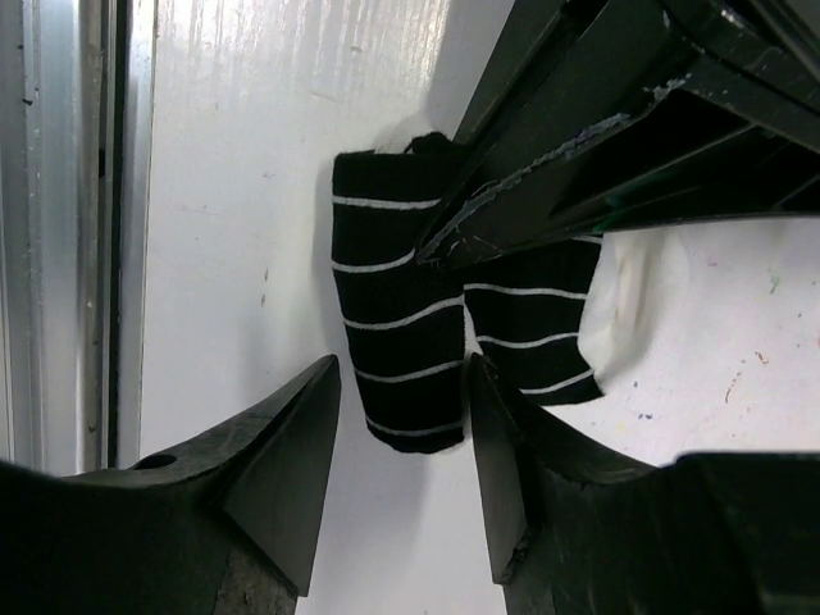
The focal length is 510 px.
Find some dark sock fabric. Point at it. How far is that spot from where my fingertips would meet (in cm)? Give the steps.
Where the fingertips would meet: at (402, 367), depth ≈ 14.9 cm
Dark sock fabric: at (402, 306), depth ≈ 13.1 cm
Ahead = object depth - fingertip depth = 13.1 - 14.9 = -1.8 cm
Right of the fingertips ≈ 0.1 cm
Down from the fingertips ≈ -1.8 cm
Straight-line distance = sqrt(ahead^2 + right^2 + down^2) = sqrt((-1.8)^2 + 0.1^2 + (-1.8)^2) = 2.5 cm
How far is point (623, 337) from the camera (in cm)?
18.2
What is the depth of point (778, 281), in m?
0.19
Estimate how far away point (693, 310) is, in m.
0.18
